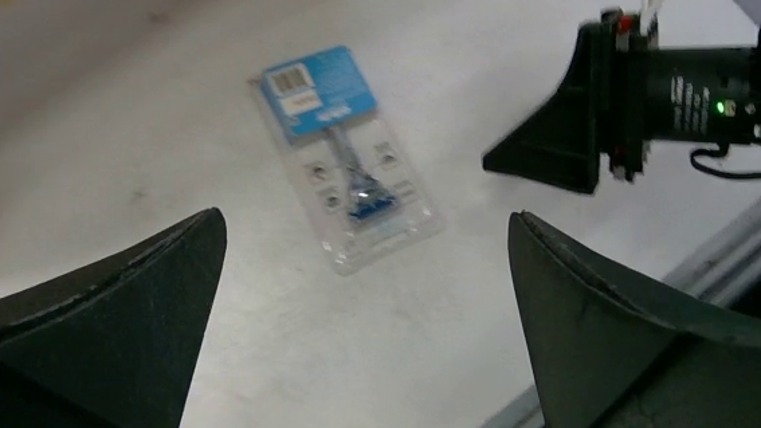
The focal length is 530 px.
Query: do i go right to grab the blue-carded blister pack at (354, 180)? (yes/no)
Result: no
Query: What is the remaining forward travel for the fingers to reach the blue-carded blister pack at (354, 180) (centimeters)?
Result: About 19.1 centimeters along the axis.
